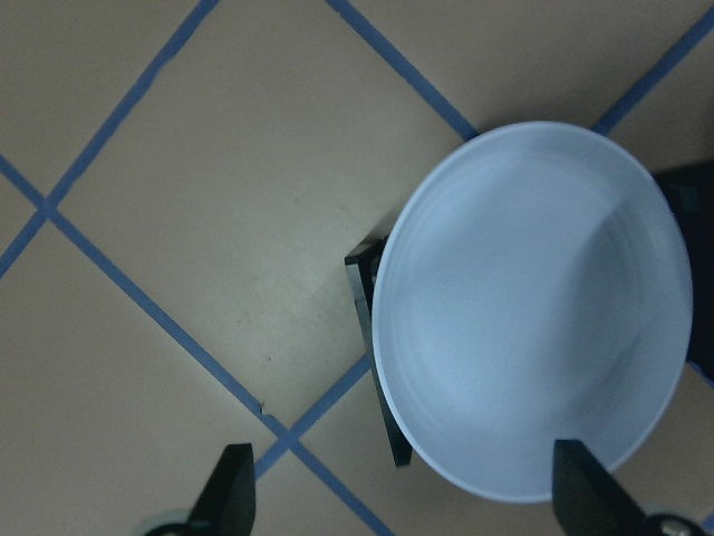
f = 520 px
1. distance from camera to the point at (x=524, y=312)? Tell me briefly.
It's about 30.8 centimeters away.
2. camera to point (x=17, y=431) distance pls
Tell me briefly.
Roughly 37.3 centimeters from the viewpoint.
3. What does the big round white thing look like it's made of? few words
Smooth plastic or glazed ceramic
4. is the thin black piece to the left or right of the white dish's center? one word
Left
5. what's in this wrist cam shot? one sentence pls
A white oval-looking dish rests over a dark object on a beige surface crossed by blue lines, with dark gripper fingers at the bottom edge.
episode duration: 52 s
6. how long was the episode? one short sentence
The episode lasted 52 s.
